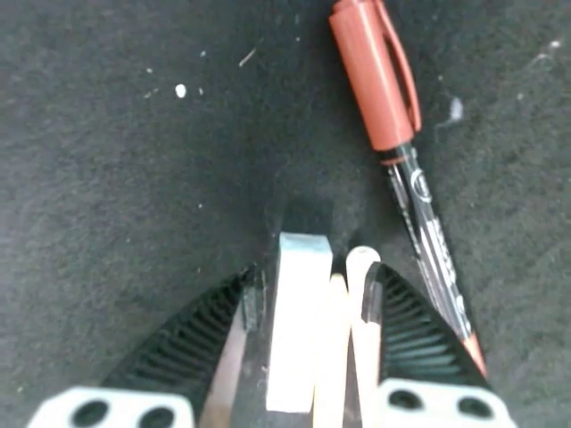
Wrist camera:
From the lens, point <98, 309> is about 14 centimeters away.
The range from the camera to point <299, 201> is 14 centimeters.
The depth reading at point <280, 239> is 14 centimeters.
